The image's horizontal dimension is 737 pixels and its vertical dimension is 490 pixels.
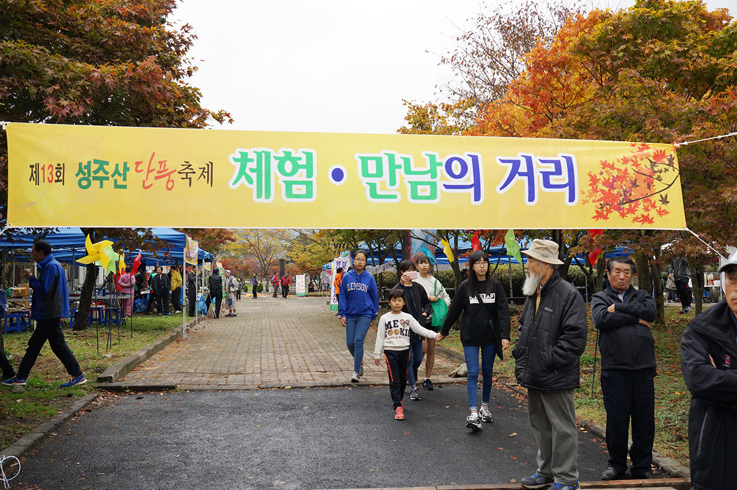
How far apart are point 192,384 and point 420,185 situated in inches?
210

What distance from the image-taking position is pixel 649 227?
496cm

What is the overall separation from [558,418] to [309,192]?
267 cm

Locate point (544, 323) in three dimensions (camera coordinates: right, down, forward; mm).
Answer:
(1323, 585, 4016)

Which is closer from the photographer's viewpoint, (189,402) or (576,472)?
(576,472)

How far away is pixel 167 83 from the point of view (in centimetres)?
674

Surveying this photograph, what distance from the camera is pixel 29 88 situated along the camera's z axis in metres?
5.53

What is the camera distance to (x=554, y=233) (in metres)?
14.6

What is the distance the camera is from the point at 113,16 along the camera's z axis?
24.1ft

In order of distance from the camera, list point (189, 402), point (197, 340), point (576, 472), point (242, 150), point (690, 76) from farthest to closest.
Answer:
point (197, 340), point (690, 76), point (189, 402), point (242, 150), point (576, 472)

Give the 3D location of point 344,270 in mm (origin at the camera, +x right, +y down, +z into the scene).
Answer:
(-964, 987, 21094)

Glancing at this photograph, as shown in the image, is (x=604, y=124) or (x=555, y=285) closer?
(x=555, y=285)

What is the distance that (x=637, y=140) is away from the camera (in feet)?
22.9

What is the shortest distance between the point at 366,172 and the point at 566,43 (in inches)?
301

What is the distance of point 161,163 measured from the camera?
4.50 meters

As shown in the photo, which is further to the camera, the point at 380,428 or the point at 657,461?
the point at 380,428

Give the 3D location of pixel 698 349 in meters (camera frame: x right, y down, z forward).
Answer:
(1.69, 0.53, 2.74)

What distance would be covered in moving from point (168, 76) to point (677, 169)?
261 inches

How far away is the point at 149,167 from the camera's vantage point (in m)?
4.48

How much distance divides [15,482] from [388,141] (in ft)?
13.4

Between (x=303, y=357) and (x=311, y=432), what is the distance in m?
5.43

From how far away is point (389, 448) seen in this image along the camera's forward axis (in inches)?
200

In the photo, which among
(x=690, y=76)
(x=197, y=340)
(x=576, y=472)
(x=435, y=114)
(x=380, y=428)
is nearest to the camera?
(x=576, y=472)
